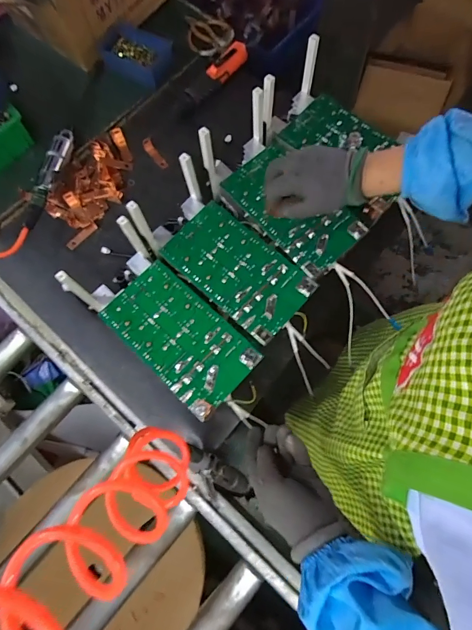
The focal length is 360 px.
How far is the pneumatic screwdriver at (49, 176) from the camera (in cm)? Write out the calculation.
Edge pixels: (70, 130), (24, 225)
True span across the line of sight ≈ 20.6 cm
Apparent span = √((70 − 24)² + (225 − 130)²) = 106 px
Depth = focal length × true span ÷ apparent span = 360 × 20.6 ÷ 106 = 70.0 cm
